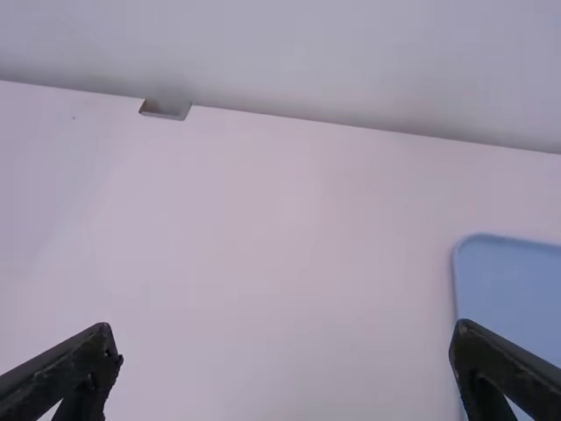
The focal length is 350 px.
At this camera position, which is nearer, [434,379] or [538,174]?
[434,379]

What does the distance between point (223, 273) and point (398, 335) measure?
17.2cm

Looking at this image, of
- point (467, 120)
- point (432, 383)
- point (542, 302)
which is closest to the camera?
point (432, 383)

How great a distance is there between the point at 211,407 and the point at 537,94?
47.2 centimetres

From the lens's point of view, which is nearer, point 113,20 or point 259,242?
point 259,242

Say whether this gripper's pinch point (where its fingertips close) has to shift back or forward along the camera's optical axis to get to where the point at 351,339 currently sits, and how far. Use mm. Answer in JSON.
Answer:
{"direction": "forward", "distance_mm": 210}

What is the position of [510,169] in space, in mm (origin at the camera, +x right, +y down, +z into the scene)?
(276, -54, 411)

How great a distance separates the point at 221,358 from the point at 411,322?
0.174m

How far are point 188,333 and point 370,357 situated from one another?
16.2cm

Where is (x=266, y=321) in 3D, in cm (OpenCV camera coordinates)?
(-1.4, 9.7, 31.2)

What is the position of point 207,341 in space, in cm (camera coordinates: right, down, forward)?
(-6.6, 11.2, 30.2)

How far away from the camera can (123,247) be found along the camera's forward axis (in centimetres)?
34.8

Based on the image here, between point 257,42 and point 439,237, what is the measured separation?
299mm

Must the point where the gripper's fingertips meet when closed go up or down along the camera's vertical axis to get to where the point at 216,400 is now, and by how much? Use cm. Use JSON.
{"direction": "down", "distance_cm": 11.7}

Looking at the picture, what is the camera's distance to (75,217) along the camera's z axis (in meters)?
0.365

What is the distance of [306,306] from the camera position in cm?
32.0

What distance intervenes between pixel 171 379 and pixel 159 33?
38.0 centimetres

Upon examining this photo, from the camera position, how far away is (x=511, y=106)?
0.409m

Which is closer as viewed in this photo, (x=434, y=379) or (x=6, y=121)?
(x=434, y=379)

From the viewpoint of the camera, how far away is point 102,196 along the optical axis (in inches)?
14.98

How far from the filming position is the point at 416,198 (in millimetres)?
386

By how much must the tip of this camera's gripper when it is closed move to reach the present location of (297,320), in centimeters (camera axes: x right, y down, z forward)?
(1.4, 6.2, 21.8)

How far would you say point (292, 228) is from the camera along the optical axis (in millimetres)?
364

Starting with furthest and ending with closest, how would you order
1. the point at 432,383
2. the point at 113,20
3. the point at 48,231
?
the point at 113,20 > the point at 48,231 > the point at 432,383

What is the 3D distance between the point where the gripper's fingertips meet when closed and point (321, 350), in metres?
0.224

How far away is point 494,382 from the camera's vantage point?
7.5 centimetres

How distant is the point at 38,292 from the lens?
0.322m
